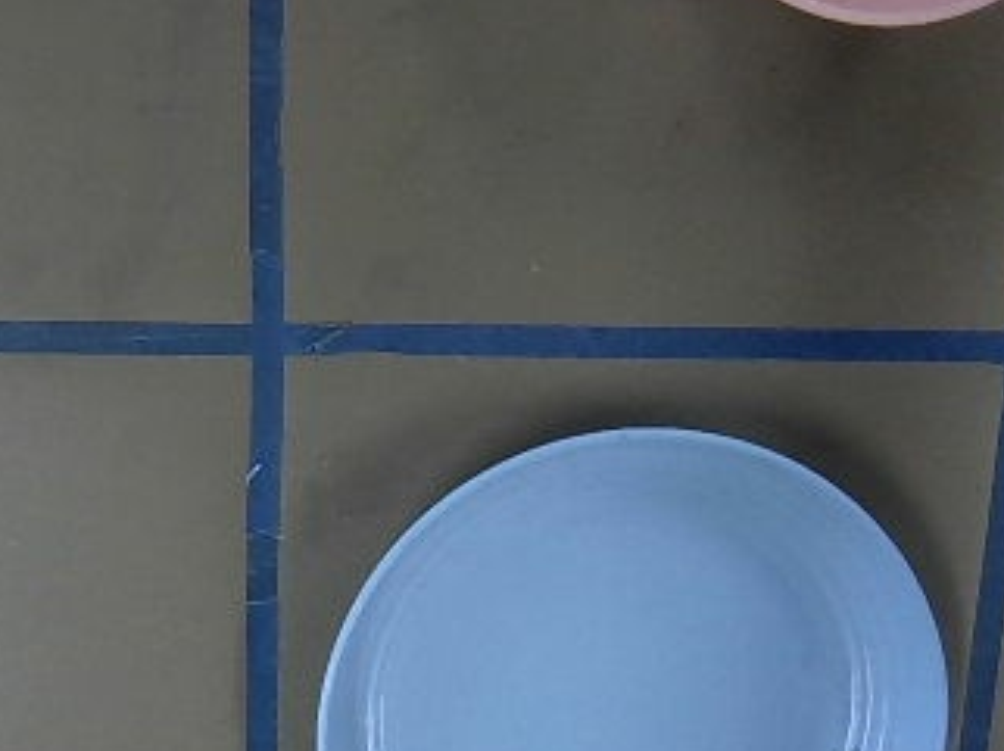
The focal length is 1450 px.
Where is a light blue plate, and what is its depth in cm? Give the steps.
Location: (634, 705)
Edge pixels: (319, 727), (946, 727)
Apparent size = 946 - 319 = 627 px
Actual size: about 19.9 cm
Depth = focal length * actual size / apparent size = 1450 * 19.9 / 627 = 46.0 cm
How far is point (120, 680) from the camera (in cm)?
46.9
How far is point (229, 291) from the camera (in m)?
0.44
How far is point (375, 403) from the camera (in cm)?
45.3
